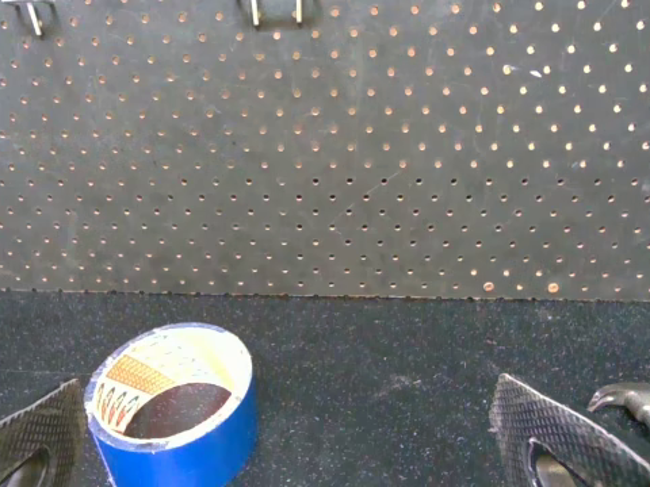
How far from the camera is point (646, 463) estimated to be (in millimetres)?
65

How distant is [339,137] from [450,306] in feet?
0.552

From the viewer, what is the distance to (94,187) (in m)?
0.347

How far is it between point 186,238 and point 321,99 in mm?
159

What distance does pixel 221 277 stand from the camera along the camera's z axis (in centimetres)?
38.1

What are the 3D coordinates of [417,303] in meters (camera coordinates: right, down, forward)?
(0.077, 0.051, 0.381)

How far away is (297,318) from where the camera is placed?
36.1 cm

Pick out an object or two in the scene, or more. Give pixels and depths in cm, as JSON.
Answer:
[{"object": "tape roll", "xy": [172, 401], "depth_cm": 28.4}]

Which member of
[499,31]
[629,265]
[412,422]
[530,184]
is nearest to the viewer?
[412,422]

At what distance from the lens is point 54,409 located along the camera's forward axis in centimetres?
8.1

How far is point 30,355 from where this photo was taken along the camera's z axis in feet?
1.039

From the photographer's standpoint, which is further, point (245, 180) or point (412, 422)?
point (245, 180)

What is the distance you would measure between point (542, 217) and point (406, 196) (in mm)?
105

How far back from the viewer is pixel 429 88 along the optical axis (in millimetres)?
313

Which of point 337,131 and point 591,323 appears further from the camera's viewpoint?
point 591,323

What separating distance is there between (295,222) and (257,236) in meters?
0.034

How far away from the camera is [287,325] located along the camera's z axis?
354 mm

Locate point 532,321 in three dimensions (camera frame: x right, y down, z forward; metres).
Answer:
(0.163, 0.061, 0.362)
